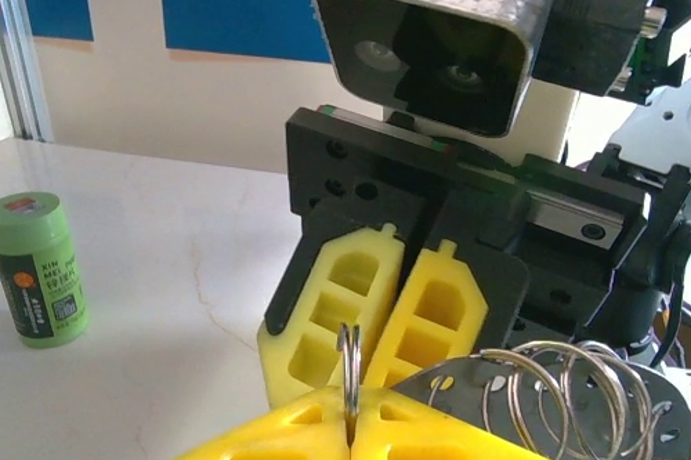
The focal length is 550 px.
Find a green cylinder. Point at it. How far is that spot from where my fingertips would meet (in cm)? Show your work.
Where the fingertips would meet: pixel (352, 417), depth ≈ 9.4 cm
Green cylinder: pixel (25, 223), depth ≈ 35.5 cm
Ahead = object depth - fingertip depth = 35.5 - 9.4 = 26.1 cm
Right of the fingertips ≈ -21.1 cm
Down from the fingertips ≈ -2.9 cm
Distance = sqrt(ahead^2 + right^2 + down^2) = sqrt(26.1^2 + (-21.1)^2 + (-2.9)^2) = 33.7 cm
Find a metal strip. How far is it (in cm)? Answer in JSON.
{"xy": [13, 66], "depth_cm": 77.4}
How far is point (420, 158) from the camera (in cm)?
14.6
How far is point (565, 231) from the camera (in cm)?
14.8
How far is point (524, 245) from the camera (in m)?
0.16
